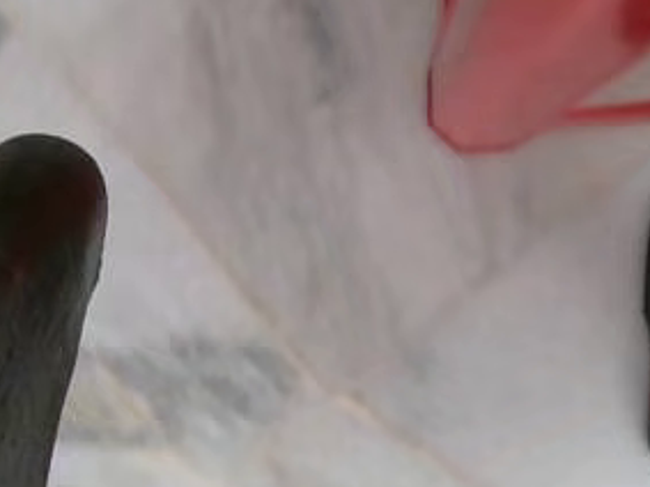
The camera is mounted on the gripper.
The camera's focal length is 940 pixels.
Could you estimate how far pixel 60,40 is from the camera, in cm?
About 66.8 cm.
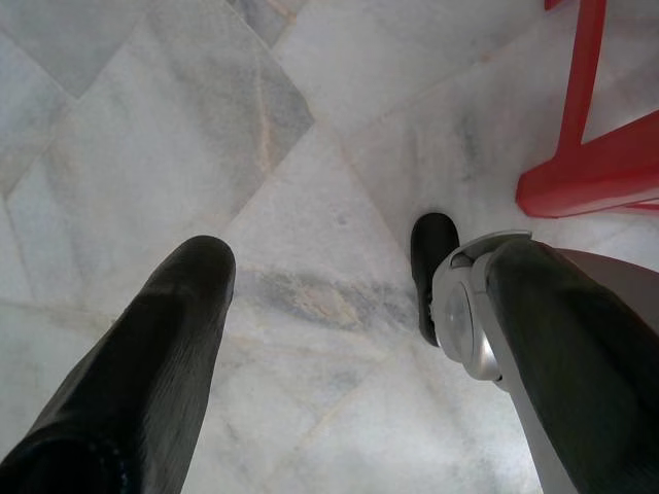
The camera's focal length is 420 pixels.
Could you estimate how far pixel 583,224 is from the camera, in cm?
About 58.7 cm.
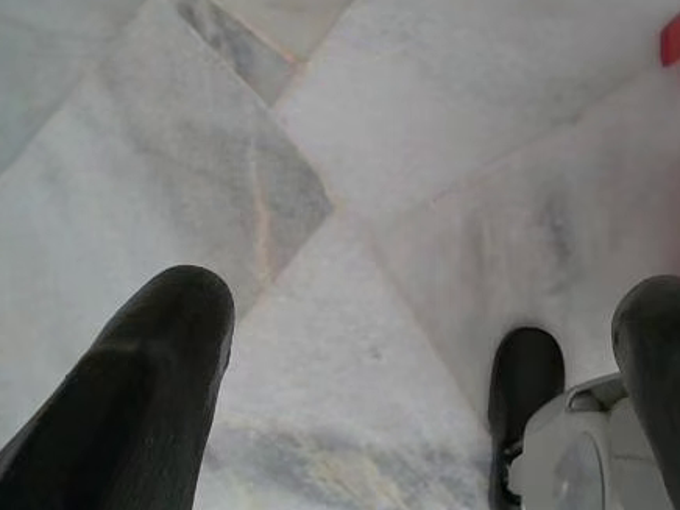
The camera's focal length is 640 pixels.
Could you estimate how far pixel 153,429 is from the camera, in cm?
About 6.9 cm.
